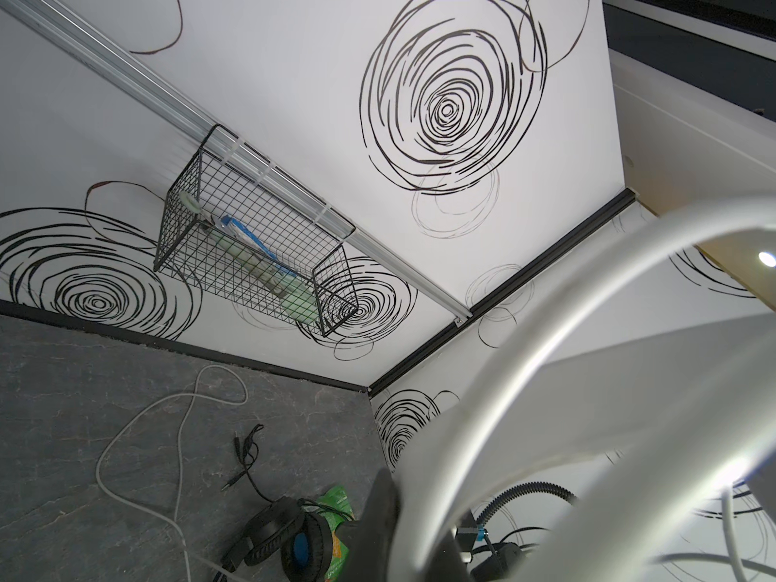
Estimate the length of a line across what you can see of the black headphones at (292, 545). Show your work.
Physical size ≈ 15.5 cm
Edges: (246, 524), (330, 562)
Apparent size = √((330 - 246)² + (562 - 524)²) = 92 px
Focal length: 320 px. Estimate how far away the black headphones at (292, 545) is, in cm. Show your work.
Depth = focal length · physical size / apparent size = 320 · 15.5 / 92 = 53.9 cm
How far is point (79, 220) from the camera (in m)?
0.490
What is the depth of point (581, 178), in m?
0.757
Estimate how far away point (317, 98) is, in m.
0.469
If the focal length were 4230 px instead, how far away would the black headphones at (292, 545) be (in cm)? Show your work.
Depth = focal length · physical size / apparent size = 4230 · 15.5 / 92 = 712.7 cm
